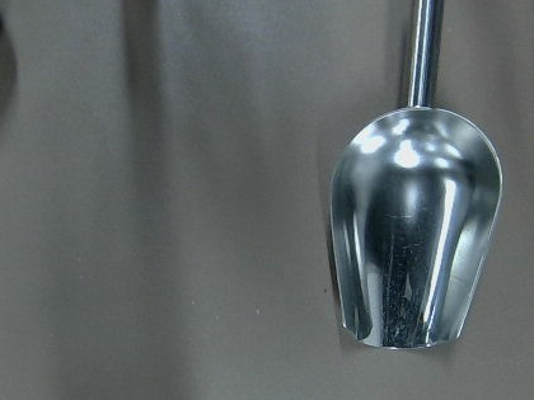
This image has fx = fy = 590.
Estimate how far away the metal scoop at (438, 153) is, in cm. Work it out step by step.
Real span ~ 8.1 cm
Edges: (359, 134), (500, 169)
Span in the image = sqrt((500 - 359)**2 + (169 - 134)**2) = 145 px
Distance = focal length * real span / span in the image = 590 * 8.1 / 145 = 33.0 cm
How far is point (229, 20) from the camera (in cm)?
39.9
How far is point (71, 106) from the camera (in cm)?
40.5
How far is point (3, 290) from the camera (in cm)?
40.1
